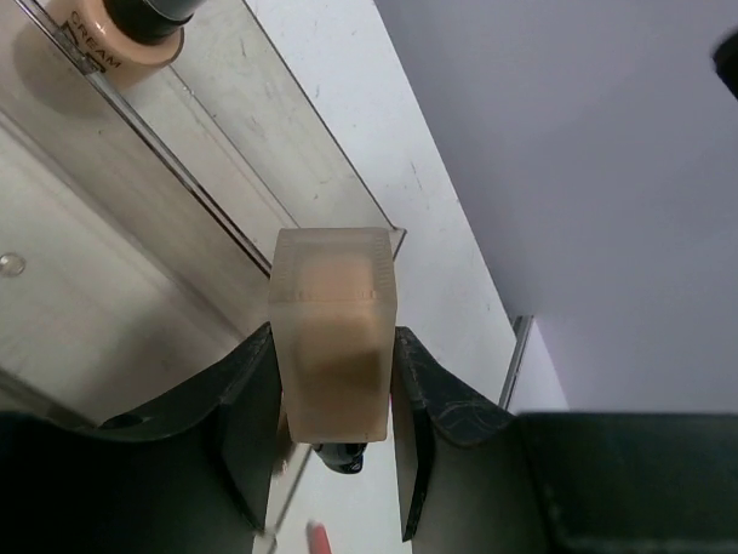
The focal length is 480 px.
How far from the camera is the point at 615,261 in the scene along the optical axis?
51.9 centimetres

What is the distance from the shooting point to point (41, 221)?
0.569ft

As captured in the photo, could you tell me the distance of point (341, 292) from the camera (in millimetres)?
119

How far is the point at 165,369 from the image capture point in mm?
208

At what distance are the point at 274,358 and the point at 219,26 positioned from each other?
0.154m

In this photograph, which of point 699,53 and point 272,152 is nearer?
point 272,152

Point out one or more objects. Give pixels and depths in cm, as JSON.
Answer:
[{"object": "tan bottle", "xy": [333, 337], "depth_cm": 12.4}]

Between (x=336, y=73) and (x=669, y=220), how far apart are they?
0.353 metres

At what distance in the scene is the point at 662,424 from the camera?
1.34 inches

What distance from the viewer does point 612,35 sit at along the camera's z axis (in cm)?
38.4

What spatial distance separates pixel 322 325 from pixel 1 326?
123 millimetres

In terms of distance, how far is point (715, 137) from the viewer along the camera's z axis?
15.95 inches

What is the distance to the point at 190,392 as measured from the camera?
0.089 metres

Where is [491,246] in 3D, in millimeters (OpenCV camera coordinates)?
(142, -35, 560)

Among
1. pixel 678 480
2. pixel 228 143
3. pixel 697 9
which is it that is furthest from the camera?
pixel 697 9

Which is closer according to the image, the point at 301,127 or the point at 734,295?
the point at 301,127

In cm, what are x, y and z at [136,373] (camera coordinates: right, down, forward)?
(-9.9, 4.1, 19.7)

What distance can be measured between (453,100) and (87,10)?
14.53 inches
